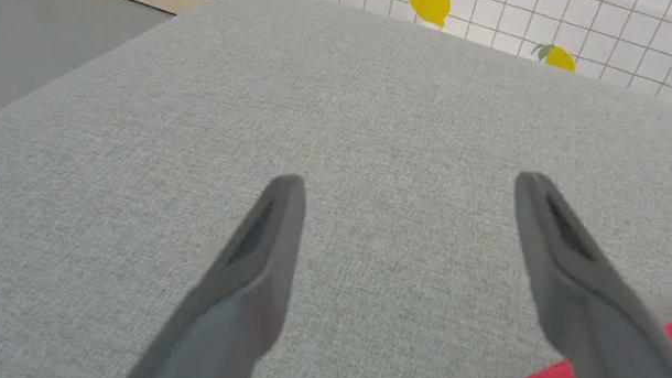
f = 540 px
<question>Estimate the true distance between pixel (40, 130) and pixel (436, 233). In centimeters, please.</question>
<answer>About 21.3 cm.</answer>
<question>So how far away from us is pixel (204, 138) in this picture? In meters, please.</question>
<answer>About 0.293 m.</answer>
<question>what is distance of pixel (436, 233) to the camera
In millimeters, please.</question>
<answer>About 251 mm.</answer>
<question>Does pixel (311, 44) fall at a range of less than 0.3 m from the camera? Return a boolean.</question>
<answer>False</answer>
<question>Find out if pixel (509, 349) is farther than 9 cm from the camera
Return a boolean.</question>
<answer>True</answer>
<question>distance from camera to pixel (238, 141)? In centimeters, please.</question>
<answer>About 29.3 cm.</answer>
